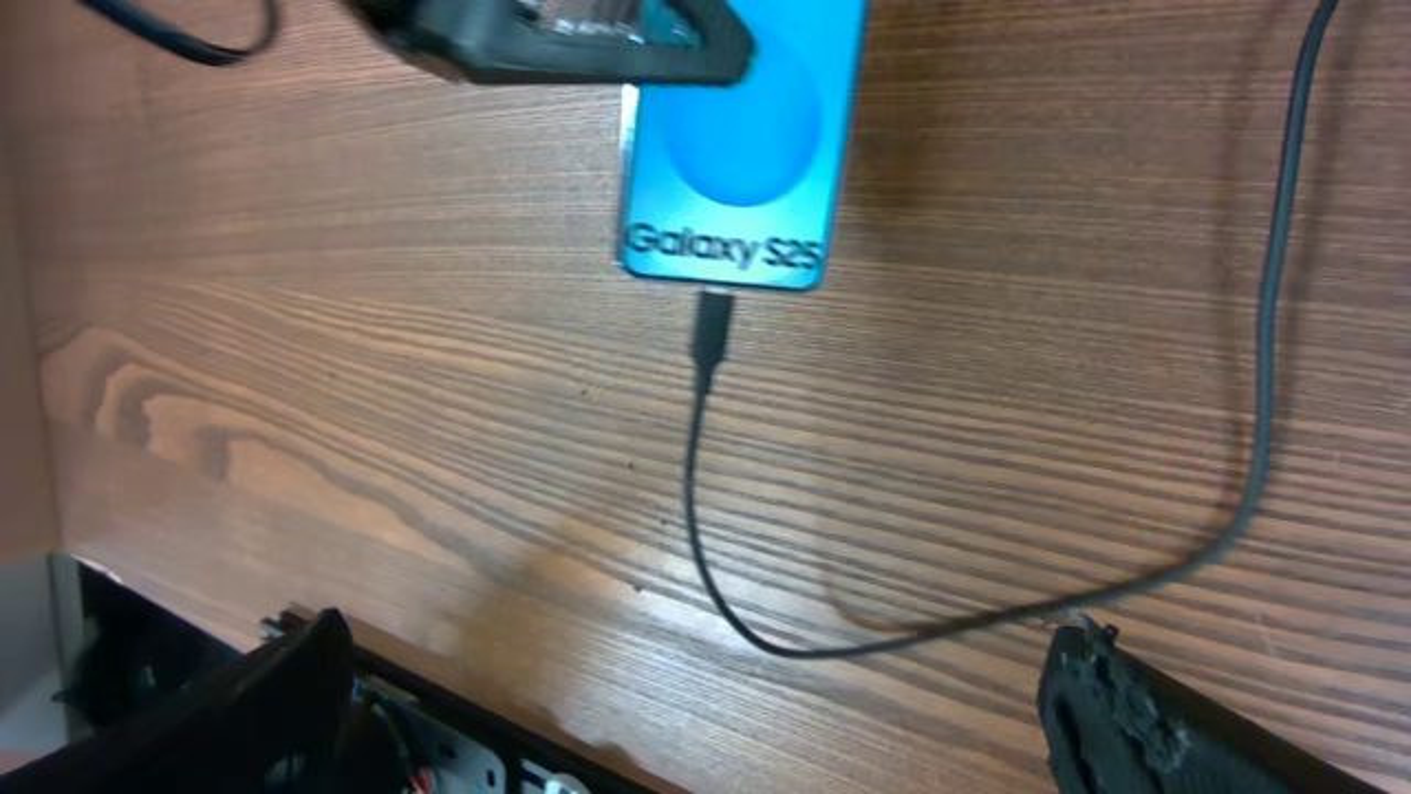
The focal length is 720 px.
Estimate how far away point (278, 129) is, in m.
0.443
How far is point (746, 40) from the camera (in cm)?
20.7
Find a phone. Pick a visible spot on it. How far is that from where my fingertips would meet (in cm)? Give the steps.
Where the fingertips would meet: at (697, 658), depth ≈ 9.5 cm
Phone: at (733, 151), depth ≈ 21.7 cm
Forward = object depth - fingertip depth = 21.7 - 9.5 = 12.2 cm
Right of the fingertips ≈ 1.1 cm
Down from the fingertips ≈ -10.9 cm
Straight-line distance = sqrt(forward^2 + right^2 + down^2) = sqrt(12.2^2 + 1.1^2 + (-10.9)^2) = 16.4 cm
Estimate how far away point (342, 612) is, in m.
0.484
